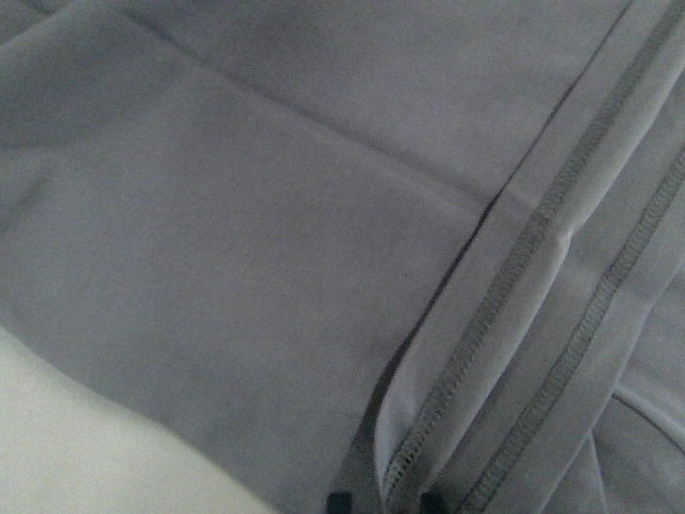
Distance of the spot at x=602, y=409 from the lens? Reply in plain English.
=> 0.177 m.
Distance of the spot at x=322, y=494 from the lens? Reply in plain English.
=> 0.169 m.
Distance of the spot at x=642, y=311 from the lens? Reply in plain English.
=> 0.182 m.
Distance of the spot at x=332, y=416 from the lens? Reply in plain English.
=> 0.174 m.
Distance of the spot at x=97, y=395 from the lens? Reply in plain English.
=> 0.173 m.
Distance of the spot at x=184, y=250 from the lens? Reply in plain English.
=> 0.180 m.
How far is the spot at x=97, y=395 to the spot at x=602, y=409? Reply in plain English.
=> ~0.179 m
